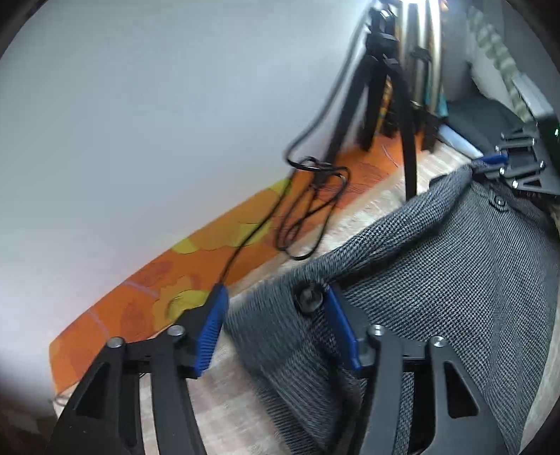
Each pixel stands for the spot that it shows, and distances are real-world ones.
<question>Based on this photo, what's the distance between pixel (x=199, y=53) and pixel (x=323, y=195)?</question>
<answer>7.2 inches</answer>
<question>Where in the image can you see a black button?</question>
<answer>(x=310, y=298)</answer>
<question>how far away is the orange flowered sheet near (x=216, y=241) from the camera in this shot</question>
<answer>8.4 inches</answer>
